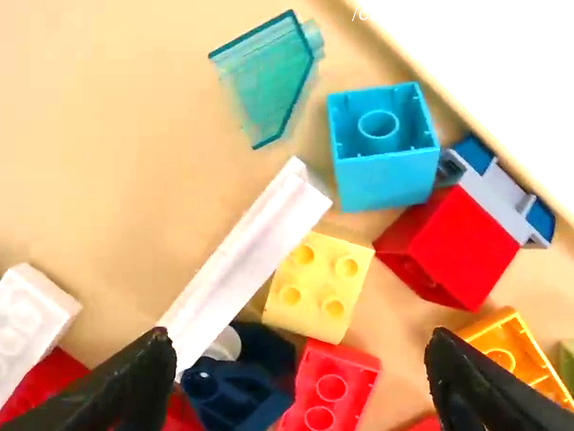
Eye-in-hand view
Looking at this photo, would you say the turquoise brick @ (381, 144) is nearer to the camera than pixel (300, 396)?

Yes

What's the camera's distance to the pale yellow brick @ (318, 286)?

~136 millimetres

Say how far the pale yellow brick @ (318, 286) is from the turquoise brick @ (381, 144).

~55 millimetres

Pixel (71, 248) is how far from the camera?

~166 millimetres

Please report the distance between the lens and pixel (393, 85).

~127 millimetres

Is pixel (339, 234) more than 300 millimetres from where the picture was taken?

No

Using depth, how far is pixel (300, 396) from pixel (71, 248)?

~119 millimetres

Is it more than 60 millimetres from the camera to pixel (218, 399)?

Yes

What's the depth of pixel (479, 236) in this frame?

~121 millimetres

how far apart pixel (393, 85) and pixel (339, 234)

~56 millimetres

